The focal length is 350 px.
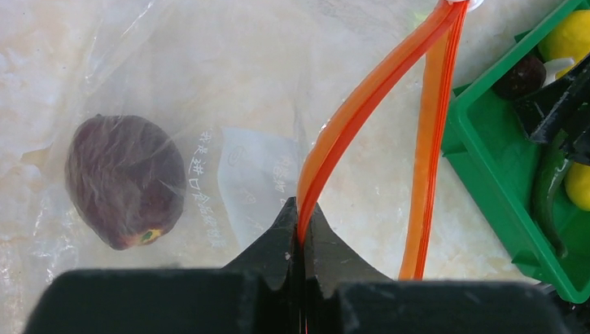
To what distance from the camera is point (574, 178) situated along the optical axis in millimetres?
408

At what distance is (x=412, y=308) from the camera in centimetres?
3.2

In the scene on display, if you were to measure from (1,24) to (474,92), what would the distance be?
0.390 m

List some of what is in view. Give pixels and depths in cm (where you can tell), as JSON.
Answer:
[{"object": "zipper", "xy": [374, 82]}, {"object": "zip-top bag", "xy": [195, 66], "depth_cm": 30.2}, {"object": "white label", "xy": [256, 164], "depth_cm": 31.3}]

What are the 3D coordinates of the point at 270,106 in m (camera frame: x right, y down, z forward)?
(-0.022, -0.055, 0.321)

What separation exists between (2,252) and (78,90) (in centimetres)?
12.8

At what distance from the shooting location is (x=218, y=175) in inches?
11.88

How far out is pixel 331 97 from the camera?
13.45 inches

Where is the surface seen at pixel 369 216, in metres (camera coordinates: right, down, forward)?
(0.074, 0.048, 0.346)

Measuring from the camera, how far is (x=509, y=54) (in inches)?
13.40

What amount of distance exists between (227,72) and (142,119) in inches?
3.25

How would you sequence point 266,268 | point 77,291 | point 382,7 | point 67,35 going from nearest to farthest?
point 77,291 → point 266,268 → point 67,35 → point 382,7

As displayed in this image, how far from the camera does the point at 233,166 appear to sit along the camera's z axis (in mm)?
307

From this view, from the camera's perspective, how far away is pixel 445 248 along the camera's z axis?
37.2cm

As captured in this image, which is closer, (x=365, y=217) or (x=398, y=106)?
(x=365, y=217)

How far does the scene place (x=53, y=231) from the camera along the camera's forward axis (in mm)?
260

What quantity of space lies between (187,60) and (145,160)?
0.093m

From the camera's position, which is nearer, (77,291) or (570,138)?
(77,291)
